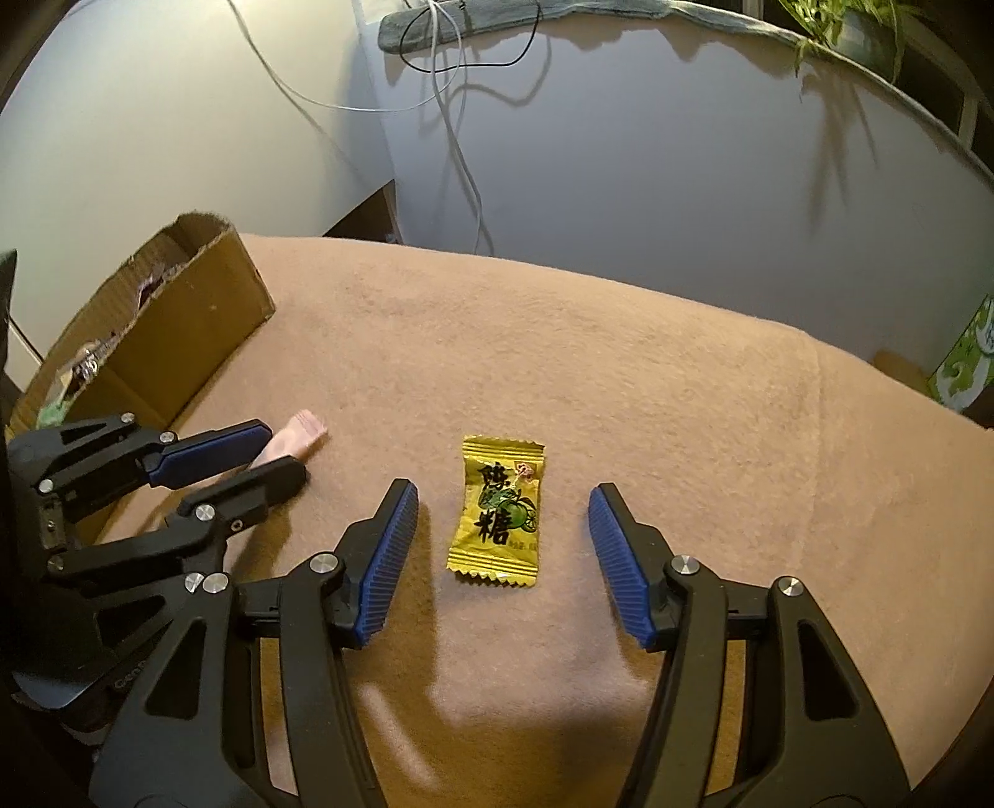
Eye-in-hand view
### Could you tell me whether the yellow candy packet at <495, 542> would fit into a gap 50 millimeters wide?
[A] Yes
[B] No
A

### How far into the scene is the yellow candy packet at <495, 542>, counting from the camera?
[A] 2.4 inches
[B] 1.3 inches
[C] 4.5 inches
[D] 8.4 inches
C

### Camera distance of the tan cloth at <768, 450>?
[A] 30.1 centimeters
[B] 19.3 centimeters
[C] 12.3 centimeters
C

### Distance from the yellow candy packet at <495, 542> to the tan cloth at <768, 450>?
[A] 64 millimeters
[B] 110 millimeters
B

